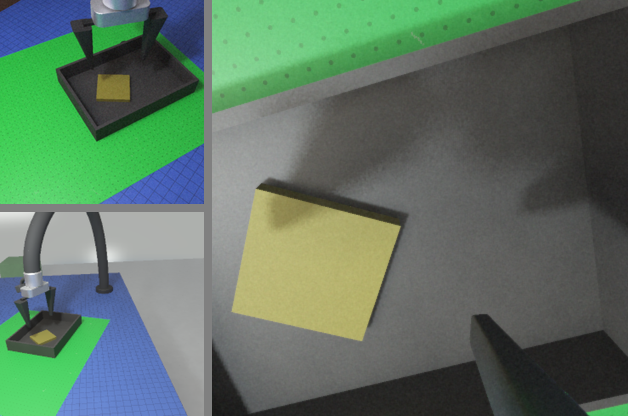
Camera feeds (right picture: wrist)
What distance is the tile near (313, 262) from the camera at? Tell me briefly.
Looks like 6.2 inches.

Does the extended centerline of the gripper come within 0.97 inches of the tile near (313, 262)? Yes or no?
yes

